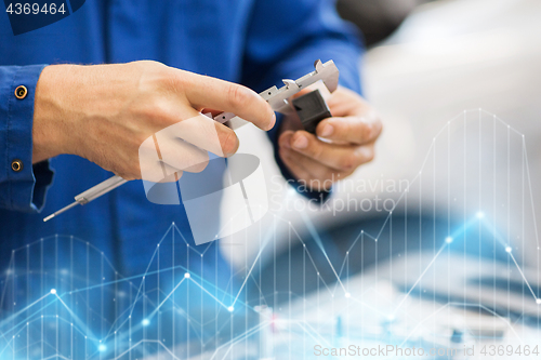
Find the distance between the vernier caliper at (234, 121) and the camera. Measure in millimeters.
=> 306 millimeters
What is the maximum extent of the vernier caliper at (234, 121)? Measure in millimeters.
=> 235 millimeters
